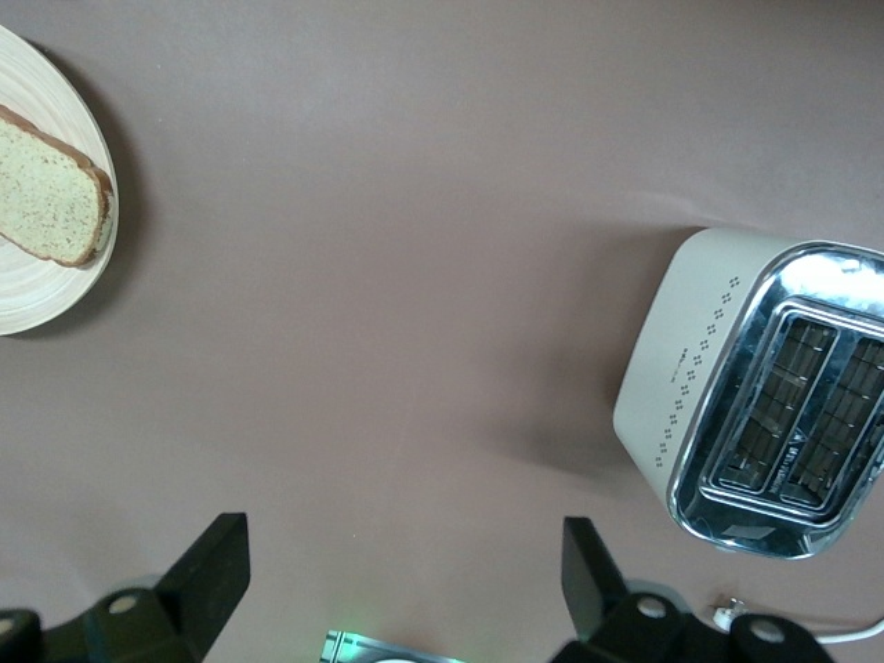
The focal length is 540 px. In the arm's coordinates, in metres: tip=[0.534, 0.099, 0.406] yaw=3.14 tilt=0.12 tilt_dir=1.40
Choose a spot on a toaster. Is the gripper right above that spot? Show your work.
Toaster: pixel (750, 406)
Going straight down, the gripper lands at: (438, 300)
Offset right in the picture ≈ 0.235 m
Offset up in the picture ≈ -0.053 m
Picture right, in the arm's axes = (cos(yaw), sin(yaw)) = (cos(3.14), sin(3.14)) = (-1.000, 0.002)
Picture up, in the arm's axes = (-sin(yaw), cos(yaw)) = (-0.002, -1.000)
Move = offset right * picture right + offset up * picture up = 0.235 * (-1.000, 0.002) + (-0.053) * (-0.002, -1.000) = (-0.235, 0.053) m
New position = tip + move = (0.534, 0.099) + (-0.235, 0.053) = (0.299, 0.152) m
Length of the move = sqrt((-0.235)^2 + 0.053^2) = 0.241 m
Lined up (within 0.02 m)? 0.241 >= 0.02, so no
